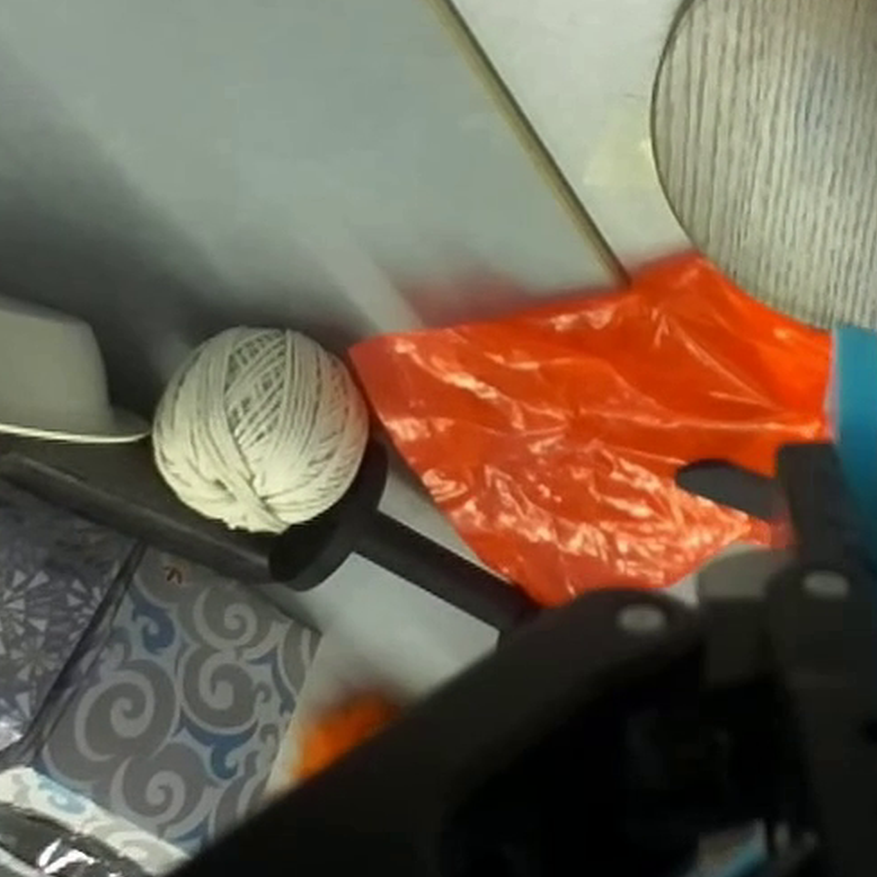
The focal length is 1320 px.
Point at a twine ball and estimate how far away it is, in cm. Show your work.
Position in the image: (257, 435)
Endpoints: (168, 384), (355, 472)
Apparent size = √((355 - 168)² + (472 - 384)²) = 207 px
Physical size ≈ 7.7 cm
Depth = focal length · physical size / apparent size = 1320 · 7.7 / 207 = 49.1 cm
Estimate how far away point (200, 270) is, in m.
0.520
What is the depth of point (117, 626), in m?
0.600
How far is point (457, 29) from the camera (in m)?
0.423
